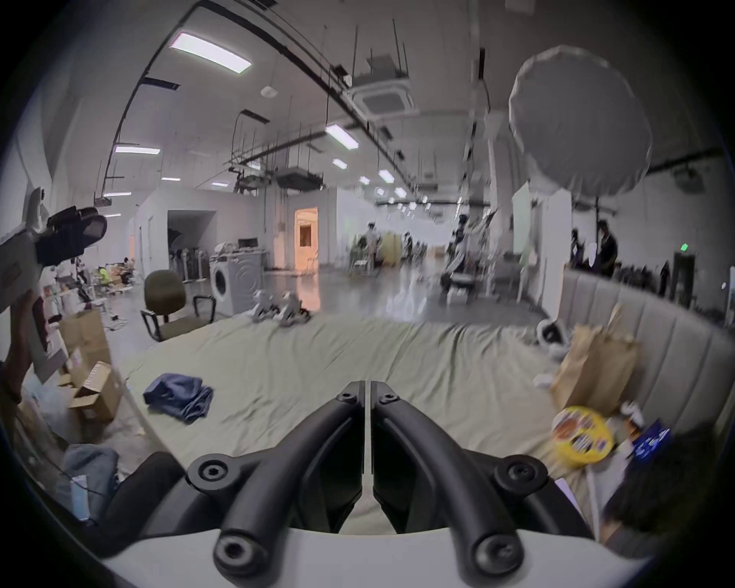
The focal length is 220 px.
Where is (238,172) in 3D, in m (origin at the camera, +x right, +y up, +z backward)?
(-4.392, 4.161, -5.825)

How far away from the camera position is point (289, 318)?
120.6 centimetres

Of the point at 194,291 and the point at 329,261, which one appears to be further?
the point at 329,261

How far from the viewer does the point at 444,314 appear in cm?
293.4

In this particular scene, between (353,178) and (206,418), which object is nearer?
(206,418)

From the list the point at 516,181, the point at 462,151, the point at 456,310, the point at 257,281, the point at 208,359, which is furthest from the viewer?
the point at 462,151

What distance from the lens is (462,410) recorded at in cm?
50.7

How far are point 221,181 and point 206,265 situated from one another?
316.1 centimetres

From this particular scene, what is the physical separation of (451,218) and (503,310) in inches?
188.30

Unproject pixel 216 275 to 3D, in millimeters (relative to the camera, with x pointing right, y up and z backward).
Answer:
(-2121, 264, -2582)

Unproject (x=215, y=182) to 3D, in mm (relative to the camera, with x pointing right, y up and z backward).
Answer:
(-5635, 4177, -6095)

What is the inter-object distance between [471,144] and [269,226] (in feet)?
25.375

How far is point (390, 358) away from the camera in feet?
2.679

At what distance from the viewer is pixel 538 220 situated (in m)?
3.000

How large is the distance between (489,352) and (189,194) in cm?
805.7

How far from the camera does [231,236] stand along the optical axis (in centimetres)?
633.5

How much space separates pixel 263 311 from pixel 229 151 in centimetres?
820.3

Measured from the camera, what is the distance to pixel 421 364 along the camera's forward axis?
762 mm

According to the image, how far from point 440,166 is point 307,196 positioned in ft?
16.516

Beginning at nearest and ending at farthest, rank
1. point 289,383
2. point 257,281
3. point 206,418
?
point 206,418
point 289,383
point 257,281

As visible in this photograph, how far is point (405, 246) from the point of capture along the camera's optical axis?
7198mm

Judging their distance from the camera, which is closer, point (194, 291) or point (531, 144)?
point (531, 144)

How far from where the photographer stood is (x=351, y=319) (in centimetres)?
125.4
